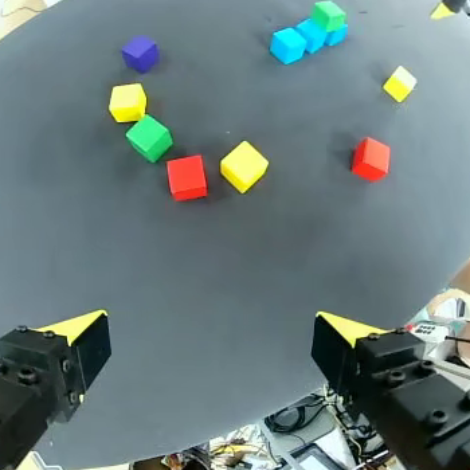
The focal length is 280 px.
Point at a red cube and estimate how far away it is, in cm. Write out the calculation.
Position in the image: (187, 179)
Edge pixels: (170, 181), (204, 175)
Apparent size = sqrt((204 - 170)^2 + (181 - 175)^2) = 35 px
True size ≈ 3.0 cm
Distance = focal length * true size / apparent size = 280 * 3.0 / 35 = 24.0 cm
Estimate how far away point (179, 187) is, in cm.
23.8
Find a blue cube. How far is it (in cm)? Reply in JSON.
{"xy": [288, 44], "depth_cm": 27.3}
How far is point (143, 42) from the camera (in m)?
0.279
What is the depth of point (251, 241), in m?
0.256
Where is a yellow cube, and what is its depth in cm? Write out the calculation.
Position in the image: (243, 165)
Edge pixels: (229, 180), (258, 152)
Apparent size = sqrt((258 - 229)^2 + (180 - 152)^2) = 40 px
True size ≈ 3.6 cm
Distance = focal length * true size / apparent size = 280 * 3.6 / 40 = 25.2 cm
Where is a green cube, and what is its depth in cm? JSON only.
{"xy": [151, 138], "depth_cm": 24.9}
